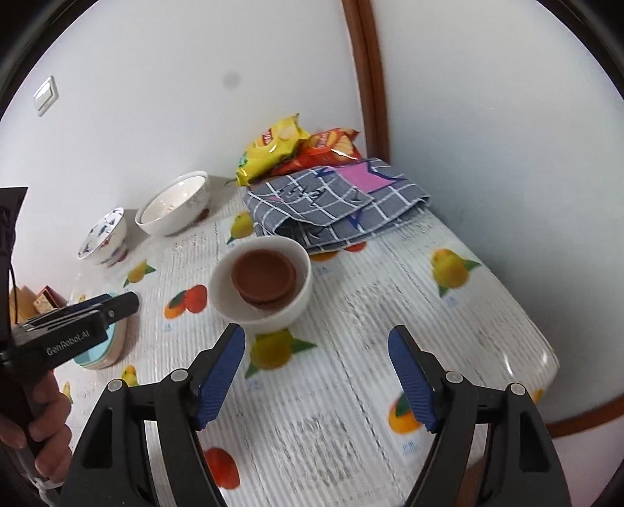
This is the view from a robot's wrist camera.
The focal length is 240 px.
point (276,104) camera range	485mm.
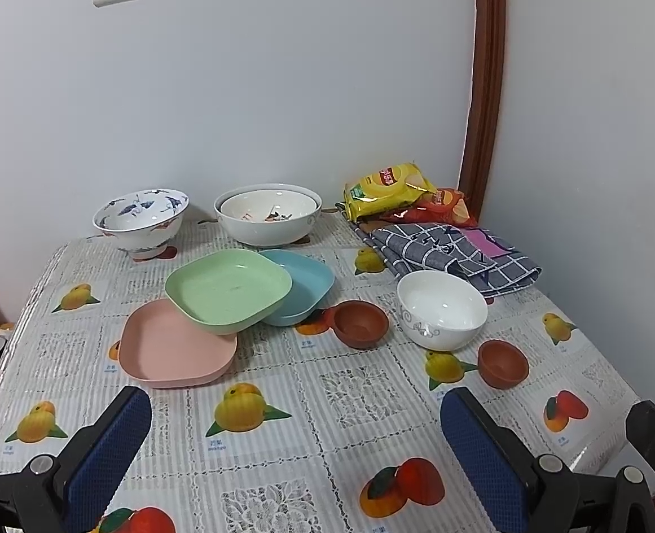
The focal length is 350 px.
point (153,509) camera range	217mm.
